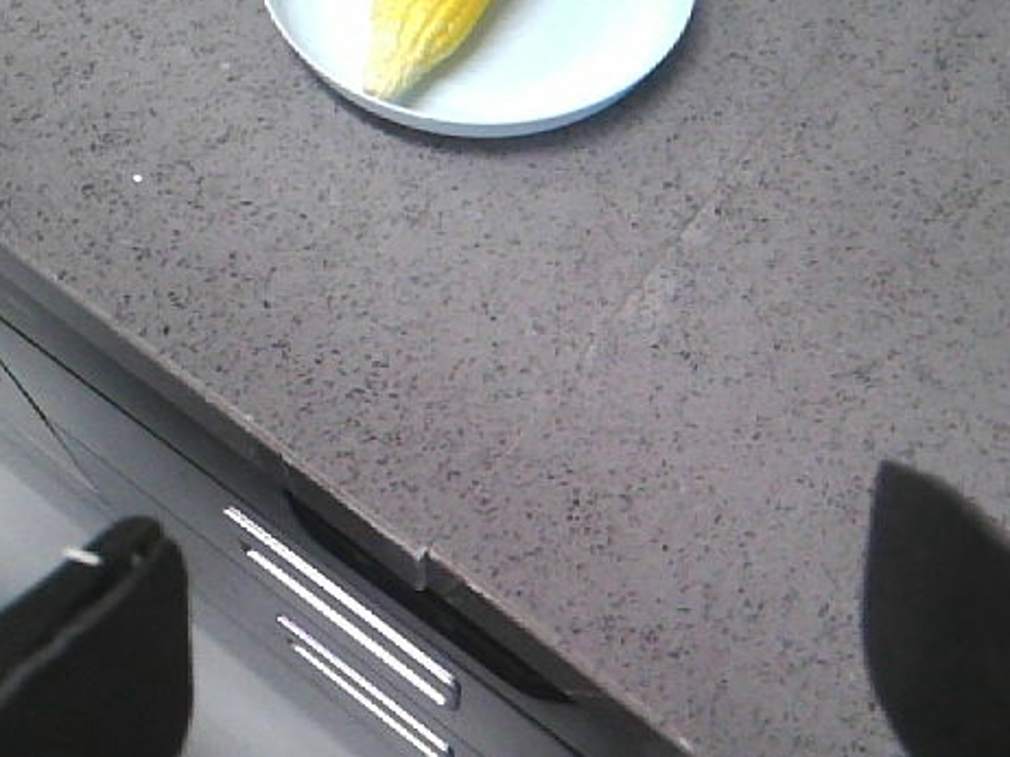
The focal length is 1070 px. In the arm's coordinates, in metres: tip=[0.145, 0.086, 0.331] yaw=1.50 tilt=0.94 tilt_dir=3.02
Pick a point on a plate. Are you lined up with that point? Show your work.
Plate: at (595, 1)
Where the gripper would land if lowered vertically: below the image
Offset right in the image ≈ 0.043 m
Offset up in the image ≈ 0.324 m
Image right, in the arm's axes = (cos(yaw), sin(yaw)) = (cos(1.50), sin(1.50)) = (0.071, 0.997)
Image up, in the arm's axes = (-sin(yaw), cos(yaw)) = (-0.997, 0.071)
Move = offset right · image right + offset up · image up = 0.043 · (0.071, 0.997) + 0.324 · (-0.997, 0.071) = (-0.320, 0.066) m
New position = tip + move = (0.145, 0.086) + (-0.320, 0.066) = (-0.175, 0.152) m
Distance to move = √((-0.320)² + 0.066²) = 0.327 m
Lined up (within 0.02 m)? 0.327 ≥ 0.02, so no
